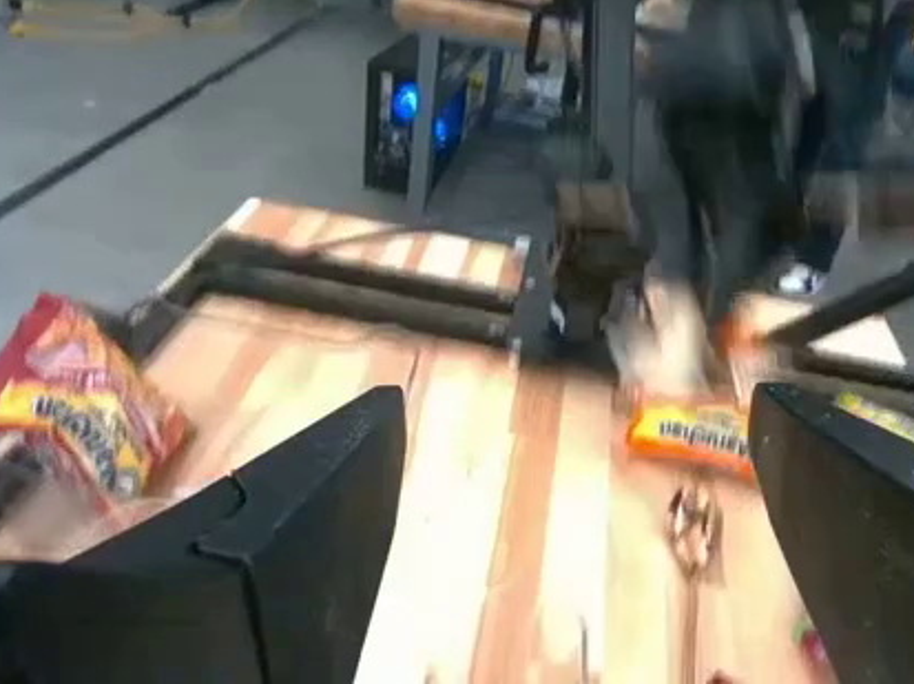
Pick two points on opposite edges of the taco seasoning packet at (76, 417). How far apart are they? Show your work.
Actual size: about 9.1 cm
Edges: (46, 461), (123, 350)
Apparent size = sqrt((123 - 46)^2 + (461 - 350)^2) = 135 px
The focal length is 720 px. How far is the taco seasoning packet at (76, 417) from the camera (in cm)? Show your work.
Depth = focal length * actual size / apparent size = 720 * 9.1 / 135 = 48.5 cm
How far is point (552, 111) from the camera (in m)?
2.82
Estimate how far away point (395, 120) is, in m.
2.47
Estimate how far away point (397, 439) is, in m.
0.10
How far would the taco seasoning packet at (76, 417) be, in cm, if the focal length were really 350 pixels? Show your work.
Depth = focal length * actual size / apparent size = 350 * 9.1 / 135 = 23.6 cm
